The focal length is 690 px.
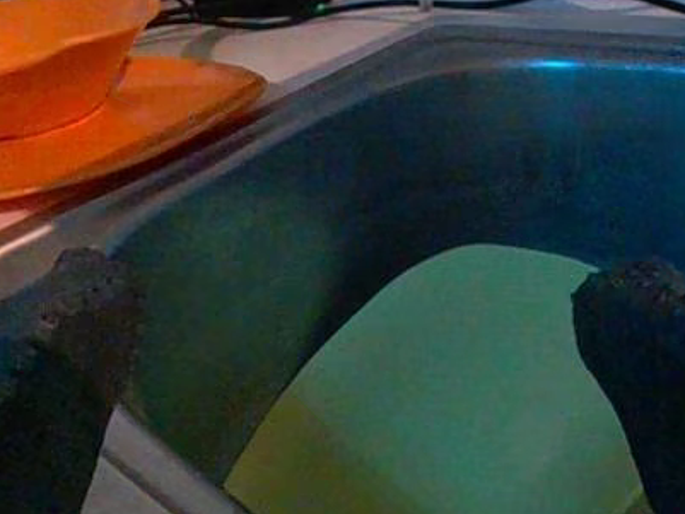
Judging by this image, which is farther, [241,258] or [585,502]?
[241,258]

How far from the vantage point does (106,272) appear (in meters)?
0.096

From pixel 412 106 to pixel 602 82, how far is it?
0.119 metres

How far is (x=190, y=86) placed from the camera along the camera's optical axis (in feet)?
1.478

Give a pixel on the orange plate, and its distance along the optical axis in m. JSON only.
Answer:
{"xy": [101, 123], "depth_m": 0.417}

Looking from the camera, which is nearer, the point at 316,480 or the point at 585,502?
the point at 585,502

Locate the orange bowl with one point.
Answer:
(16, 52)

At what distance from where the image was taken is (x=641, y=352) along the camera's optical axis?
0.089m

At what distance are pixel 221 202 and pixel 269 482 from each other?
0.153m

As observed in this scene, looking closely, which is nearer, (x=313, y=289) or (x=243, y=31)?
(x=313, y=289)

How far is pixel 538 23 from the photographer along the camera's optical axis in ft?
1.618

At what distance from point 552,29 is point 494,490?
12.77 inches

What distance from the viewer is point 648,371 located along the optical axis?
0.289 feet

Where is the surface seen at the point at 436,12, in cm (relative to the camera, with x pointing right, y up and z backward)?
(7.7, 20.2, -55.7)

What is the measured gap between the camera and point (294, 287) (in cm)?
42.2

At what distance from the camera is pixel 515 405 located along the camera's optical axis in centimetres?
31.5

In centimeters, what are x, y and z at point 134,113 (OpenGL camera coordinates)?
(-13.2, 9.1, -42.5)

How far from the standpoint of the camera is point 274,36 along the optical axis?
57.0cm

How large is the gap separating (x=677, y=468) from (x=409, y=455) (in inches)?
10.07
